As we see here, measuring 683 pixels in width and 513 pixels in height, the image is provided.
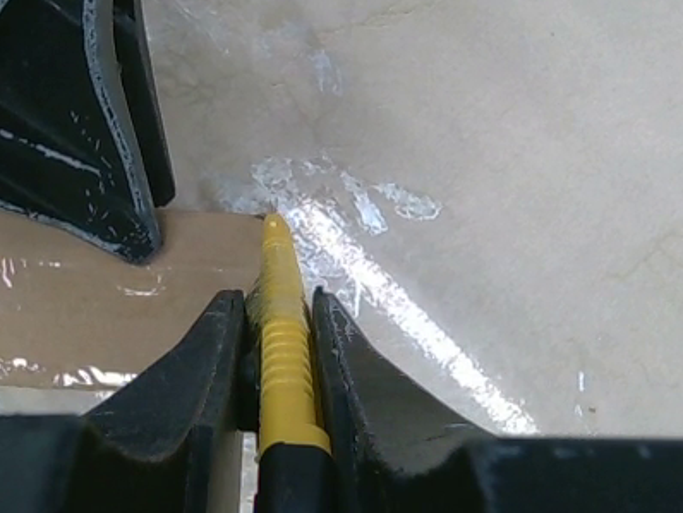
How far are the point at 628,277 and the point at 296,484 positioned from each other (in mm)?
293

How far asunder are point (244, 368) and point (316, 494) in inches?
1.46

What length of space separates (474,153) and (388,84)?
5.3 cm

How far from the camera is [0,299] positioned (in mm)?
207

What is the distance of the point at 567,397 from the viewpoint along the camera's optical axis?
0.334m

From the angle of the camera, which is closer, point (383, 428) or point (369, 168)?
point (383, 428)

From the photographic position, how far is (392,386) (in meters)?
0.093

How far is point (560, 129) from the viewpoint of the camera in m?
0.336

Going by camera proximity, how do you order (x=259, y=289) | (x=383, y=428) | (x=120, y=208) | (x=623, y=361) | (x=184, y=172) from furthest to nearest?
(x=623, y=361)
(x=184, y=172)
(x=120, y=208)
(x=259, y=289)
(x=383, y=428)

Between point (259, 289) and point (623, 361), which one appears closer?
point (259, 289)

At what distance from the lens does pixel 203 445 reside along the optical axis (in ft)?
0.230

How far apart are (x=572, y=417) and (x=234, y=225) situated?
205 mm

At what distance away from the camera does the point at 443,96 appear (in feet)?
1.084

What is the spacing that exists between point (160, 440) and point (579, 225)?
11.79 inches

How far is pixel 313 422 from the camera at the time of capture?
0.095 m

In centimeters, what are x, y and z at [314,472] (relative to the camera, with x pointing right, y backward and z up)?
(-0.3, -8.5, -2.7)

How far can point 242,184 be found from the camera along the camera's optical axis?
31.9 centimetres

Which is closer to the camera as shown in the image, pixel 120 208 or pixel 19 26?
pixel 19 26

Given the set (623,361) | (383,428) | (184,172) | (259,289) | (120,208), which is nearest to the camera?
(383,428)

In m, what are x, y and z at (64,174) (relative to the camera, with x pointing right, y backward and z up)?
(-0.078, -0.183, 0.023)

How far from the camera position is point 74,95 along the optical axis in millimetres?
169

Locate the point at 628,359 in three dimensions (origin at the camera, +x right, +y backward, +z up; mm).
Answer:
(137, -338, -49)

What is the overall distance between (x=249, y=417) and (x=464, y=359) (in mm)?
227
